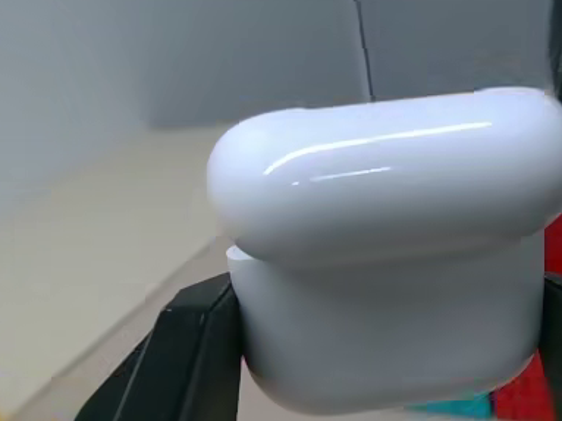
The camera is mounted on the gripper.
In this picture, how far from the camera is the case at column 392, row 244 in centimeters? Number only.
7.4

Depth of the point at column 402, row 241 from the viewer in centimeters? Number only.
7.3

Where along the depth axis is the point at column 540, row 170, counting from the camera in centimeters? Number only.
6.9

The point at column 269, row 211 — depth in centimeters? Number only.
7.2

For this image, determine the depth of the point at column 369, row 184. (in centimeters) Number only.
7.1

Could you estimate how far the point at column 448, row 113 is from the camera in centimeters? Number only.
7.4

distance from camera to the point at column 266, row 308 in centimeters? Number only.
8.5

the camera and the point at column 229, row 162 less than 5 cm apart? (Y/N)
N

